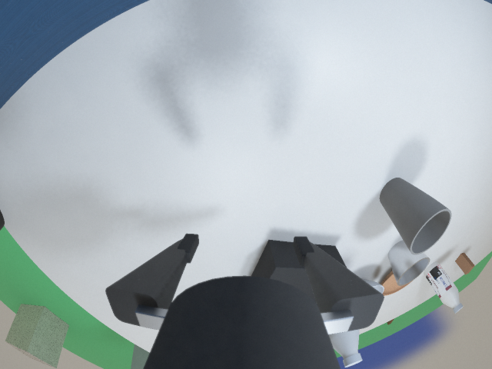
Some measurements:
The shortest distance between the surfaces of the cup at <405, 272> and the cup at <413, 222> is 97 mm.
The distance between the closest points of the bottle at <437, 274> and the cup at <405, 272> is 205 mm.
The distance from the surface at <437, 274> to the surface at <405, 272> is 224 mm.
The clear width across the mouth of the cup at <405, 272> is 72 mm.
